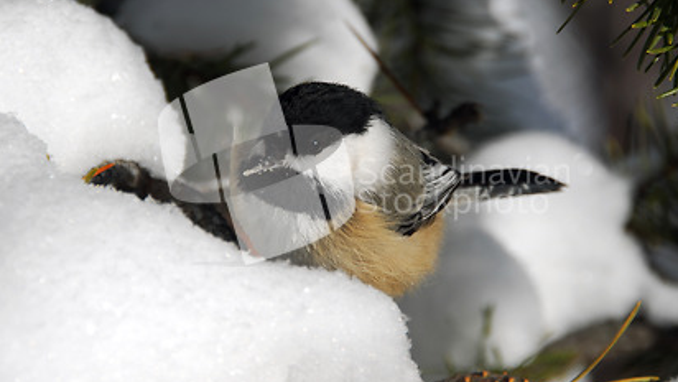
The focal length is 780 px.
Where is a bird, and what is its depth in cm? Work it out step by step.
Position in the image: (356, 188)
Opposite edges: (237, 168), (560, 188)
Apparent size = √((560 - 237)² + (188 - 168)²) = 324 px
Real size ≈ 10.5 cm
Distance from the camera = focal length × real size / apparent size = 780 × 10.5 / 324 = 25.3 cm
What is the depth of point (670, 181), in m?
0.319
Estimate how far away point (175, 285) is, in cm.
18.7
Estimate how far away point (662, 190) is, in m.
0.322
